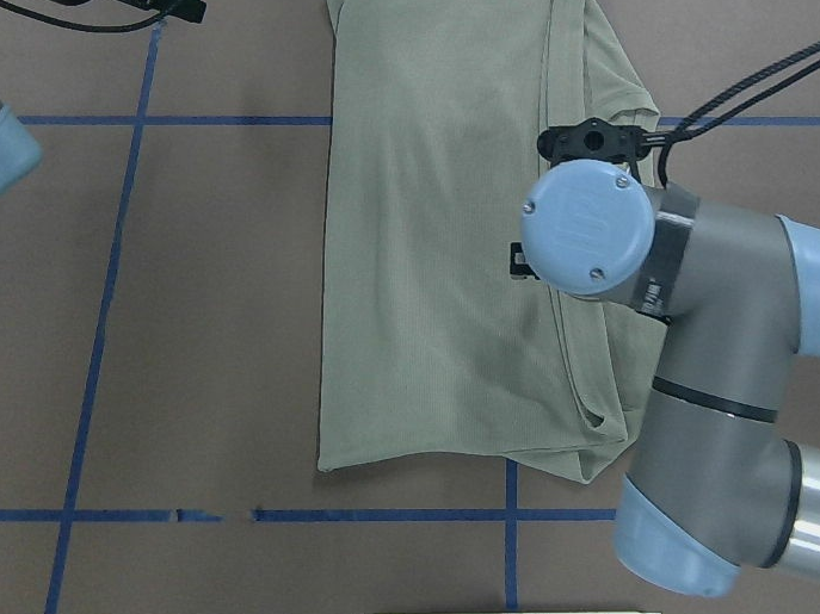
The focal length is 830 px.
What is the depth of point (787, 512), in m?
0.457
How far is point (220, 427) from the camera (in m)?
0.784
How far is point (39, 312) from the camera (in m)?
0.822
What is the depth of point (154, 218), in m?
0.856
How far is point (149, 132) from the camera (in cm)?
89.0
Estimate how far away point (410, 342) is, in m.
0.784
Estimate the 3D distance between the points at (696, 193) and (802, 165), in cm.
12.3
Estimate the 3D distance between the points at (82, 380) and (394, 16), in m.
0.486
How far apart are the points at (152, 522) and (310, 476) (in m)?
0.146
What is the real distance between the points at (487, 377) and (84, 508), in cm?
38.3
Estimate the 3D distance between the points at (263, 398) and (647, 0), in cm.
59.5
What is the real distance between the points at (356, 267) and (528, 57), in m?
0.295
